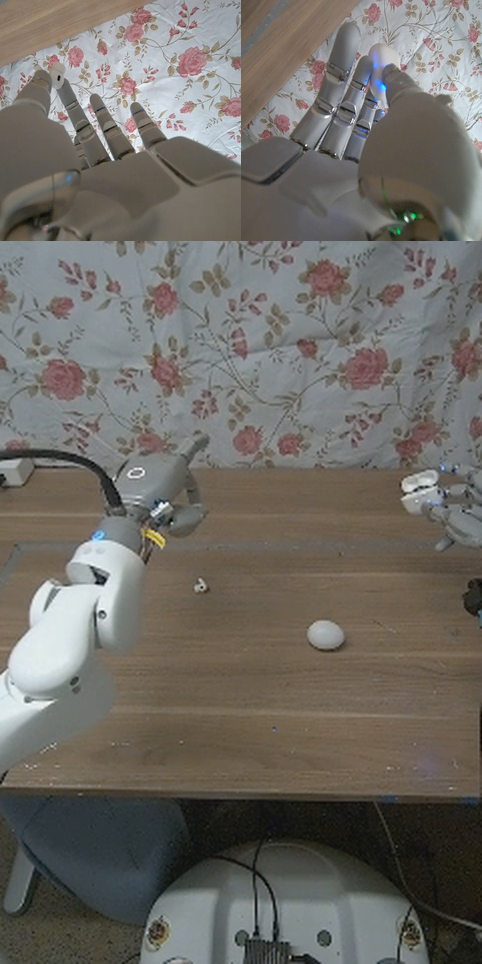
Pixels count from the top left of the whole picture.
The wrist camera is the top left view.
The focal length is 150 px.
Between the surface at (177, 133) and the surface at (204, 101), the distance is 0.12 m.
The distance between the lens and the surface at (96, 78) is 0.54 m.
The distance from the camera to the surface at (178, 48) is 0.53 m.
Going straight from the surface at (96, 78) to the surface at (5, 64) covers 0.36 m.
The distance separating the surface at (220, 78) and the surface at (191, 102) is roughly 0.10 m.
